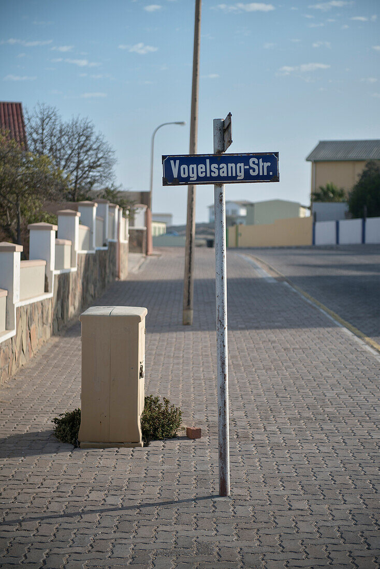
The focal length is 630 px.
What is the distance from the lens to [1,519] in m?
4.48

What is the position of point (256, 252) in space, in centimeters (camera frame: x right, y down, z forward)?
(383, -183, 3606)

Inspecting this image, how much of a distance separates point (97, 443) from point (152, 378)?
2956mm

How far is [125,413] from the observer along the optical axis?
606cm

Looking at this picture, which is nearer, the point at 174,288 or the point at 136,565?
the point at 136,565

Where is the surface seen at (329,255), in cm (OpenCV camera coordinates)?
(722, -149, 3238)

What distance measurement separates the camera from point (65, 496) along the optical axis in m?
4.91

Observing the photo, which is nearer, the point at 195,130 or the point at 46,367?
the point at 46,367

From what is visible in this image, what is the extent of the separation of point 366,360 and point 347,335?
2.13 metres

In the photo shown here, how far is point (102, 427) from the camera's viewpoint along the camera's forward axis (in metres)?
6.11

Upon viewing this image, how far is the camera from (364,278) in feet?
71.2

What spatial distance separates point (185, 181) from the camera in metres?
4.88

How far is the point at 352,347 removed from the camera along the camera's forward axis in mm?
11062

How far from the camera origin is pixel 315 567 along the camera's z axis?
3.78 meters

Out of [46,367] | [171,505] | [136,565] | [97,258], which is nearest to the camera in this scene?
[136,565]

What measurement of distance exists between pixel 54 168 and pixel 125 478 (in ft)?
51.2

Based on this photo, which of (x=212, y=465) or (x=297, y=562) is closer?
(x=297, y=562)

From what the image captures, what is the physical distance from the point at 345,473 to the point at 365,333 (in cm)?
727

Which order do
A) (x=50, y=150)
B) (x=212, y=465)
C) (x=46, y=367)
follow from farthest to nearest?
(x=50, y=150)
(x=46, y=367)
(x=212, y=465)

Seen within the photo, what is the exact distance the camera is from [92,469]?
551 cm

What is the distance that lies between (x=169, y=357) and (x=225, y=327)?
573 centimetres

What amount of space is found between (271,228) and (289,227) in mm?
3835

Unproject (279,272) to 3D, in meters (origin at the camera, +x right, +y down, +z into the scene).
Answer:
(3.42, -0.46, 23.81)
